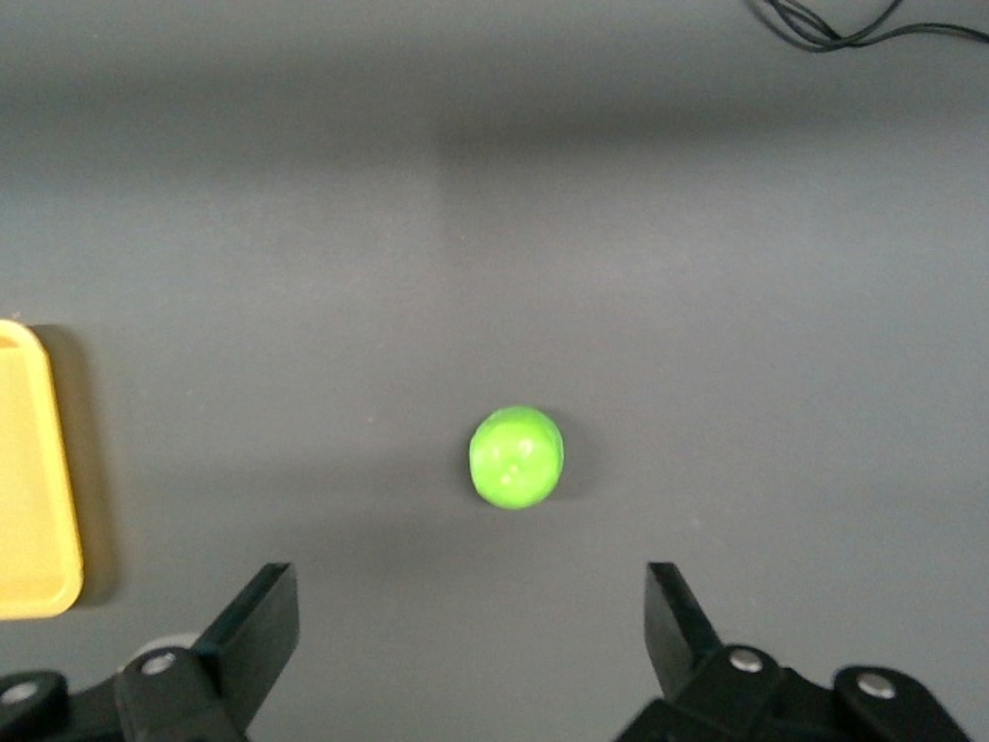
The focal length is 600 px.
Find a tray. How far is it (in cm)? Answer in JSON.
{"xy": [36, 479], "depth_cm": 54.2}
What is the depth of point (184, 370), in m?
0.525
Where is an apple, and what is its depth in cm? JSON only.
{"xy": [516, 456], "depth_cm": 44.2}
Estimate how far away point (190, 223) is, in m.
0.509
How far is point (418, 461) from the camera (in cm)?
52.0
